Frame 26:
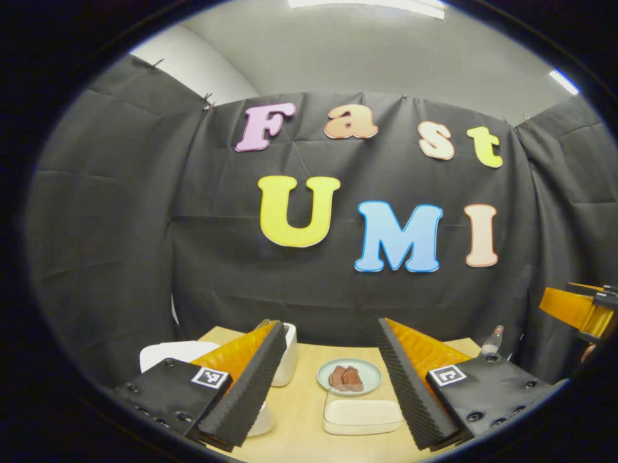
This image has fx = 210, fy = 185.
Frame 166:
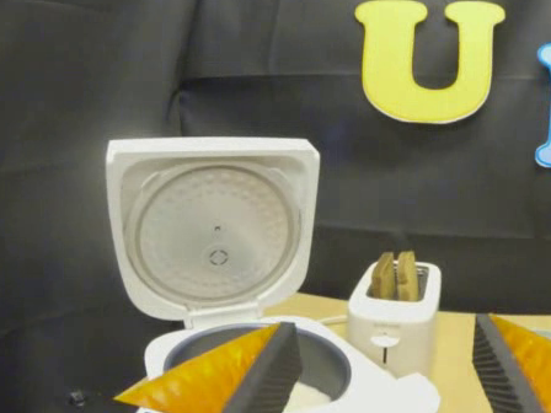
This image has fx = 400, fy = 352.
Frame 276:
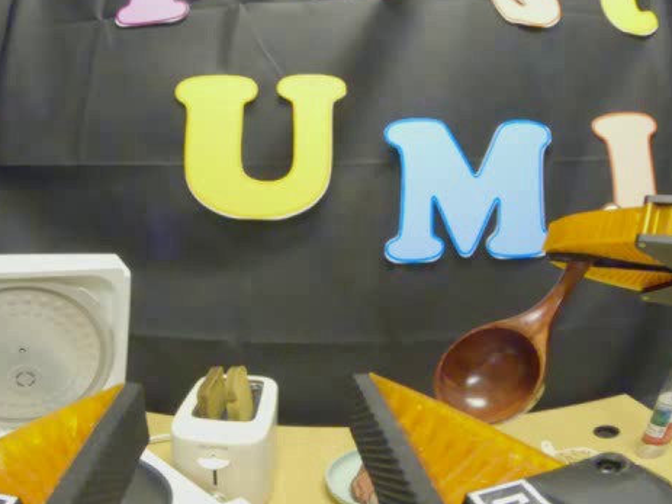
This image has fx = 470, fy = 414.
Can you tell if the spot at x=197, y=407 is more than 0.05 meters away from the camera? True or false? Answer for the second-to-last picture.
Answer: True
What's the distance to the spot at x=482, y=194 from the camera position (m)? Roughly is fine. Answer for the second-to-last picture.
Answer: 0.83 meters, roughly.
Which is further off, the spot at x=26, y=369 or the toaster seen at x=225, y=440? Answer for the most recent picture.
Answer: The toaster seen at x=225, y=440 is more distant.
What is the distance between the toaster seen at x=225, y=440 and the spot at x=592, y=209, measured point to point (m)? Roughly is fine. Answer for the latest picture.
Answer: About 0.91 meters.
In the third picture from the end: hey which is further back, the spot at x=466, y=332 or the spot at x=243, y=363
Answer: I'd go with the spot at x=466, y=332.
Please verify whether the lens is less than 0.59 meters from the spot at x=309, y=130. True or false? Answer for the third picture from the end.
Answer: False
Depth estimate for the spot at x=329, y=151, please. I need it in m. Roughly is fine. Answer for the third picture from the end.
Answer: Roughly 0.91 meters.
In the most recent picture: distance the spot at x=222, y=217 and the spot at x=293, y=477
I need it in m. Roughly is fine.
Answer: I'd say 0.62 meters.
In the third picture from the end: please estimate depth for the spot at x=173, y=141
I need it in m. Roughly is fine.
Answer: It's about 0.92 meters away.
